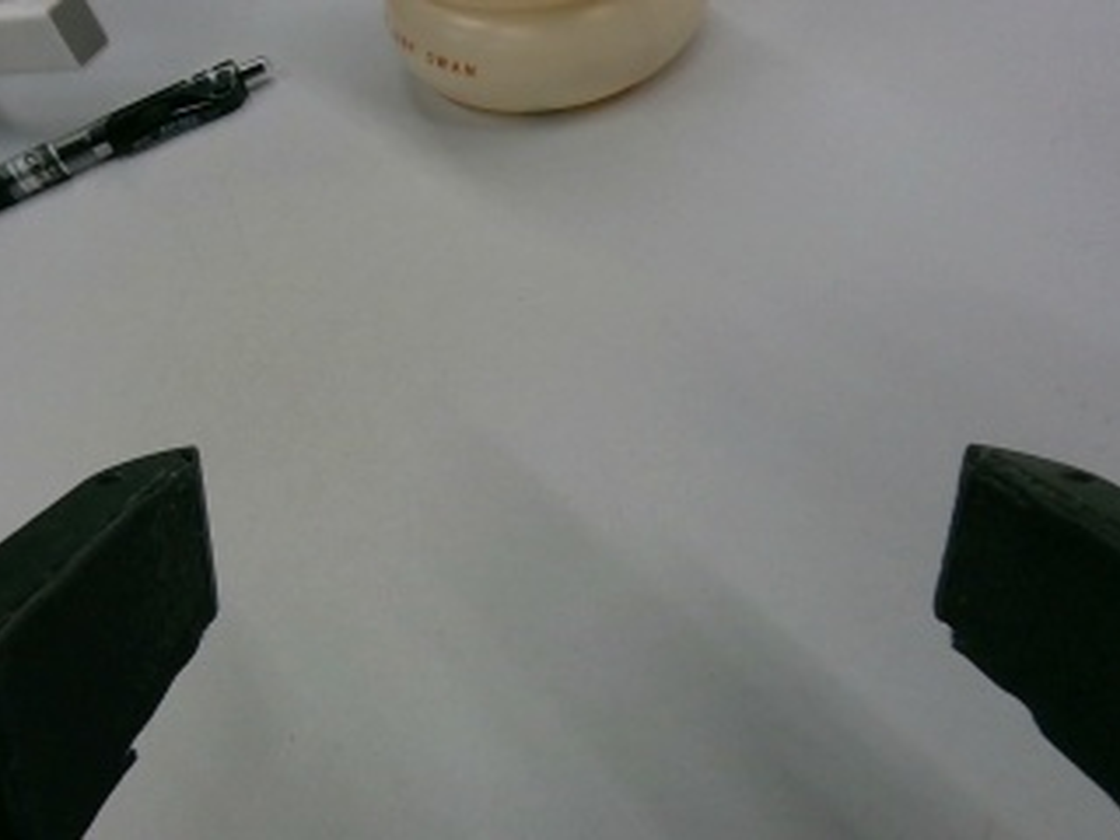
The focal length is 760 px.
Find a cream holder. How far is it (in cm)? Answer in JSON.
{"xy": [505, 54], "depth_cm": 21.1}
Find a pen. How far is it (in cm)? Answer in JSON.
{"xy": [197, 99], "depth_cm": 25.5}
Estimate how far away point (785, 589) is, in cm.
14.1
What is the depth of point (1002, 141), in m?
0.199
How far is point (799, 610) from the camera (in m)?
0.138
